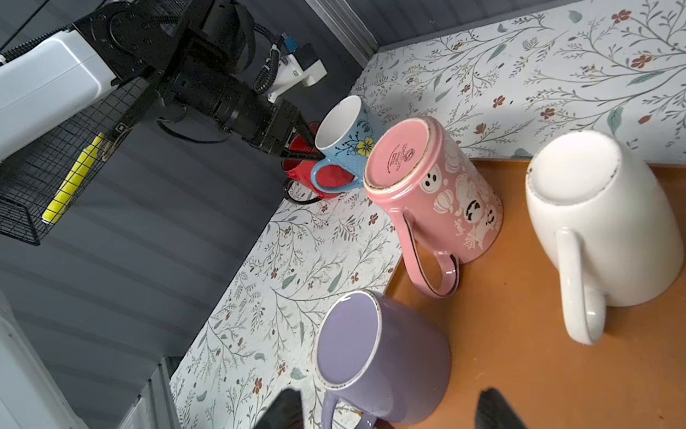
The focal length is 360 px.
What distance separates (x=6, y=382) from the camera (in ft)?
1.243

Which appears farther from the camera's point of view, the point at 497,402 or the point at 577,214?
the point at 577,214

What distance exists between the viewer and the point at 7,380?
38.0 centimetres

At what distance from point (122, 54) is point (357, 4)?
509mm

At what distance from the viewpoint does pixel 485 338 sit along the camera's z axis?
0.962ft

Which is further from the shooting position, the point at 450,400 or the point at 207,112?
the point at 207,112

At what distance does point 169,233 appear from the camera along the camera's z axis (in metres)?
0.715

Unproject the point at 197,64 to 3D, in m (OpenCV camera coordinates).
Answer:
(-0.156, -0.156, 0.424)

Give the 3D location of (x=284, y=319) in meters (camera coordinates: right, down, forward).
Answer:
(-0.077, 0.134, 0.526)

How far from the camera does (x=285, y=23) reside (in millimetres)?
752

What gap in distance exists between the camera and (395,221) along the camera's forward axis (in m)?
0.303

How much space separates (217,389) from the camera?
55.8cm

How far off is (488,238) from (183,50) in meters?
0.368

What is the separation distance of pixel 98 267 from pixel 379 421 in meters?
0.565

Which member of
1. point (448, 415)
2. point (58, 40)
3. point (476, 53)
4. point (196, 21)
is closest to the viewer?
point (448, 415)

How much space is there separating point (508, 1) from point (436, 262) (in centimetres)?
40.1

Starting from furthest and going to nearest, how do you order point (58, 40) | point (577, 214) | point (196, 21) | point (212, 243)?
point (212, 243)
point (196, 21)
point (58, 40)
point (577, 214)

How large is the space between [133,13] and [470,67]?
1.319ft

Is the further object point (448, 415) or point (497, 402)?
point (448, 415)

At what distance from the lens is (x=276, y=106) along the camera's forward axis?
1.486 feet

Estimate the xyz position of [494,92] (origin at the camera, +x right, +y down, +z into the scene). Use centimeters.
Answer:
(19.3, -14.4, 43.4)

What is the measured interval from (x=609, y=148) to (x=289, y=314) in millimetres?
436

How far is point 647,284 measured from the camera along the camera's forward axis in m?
0.208
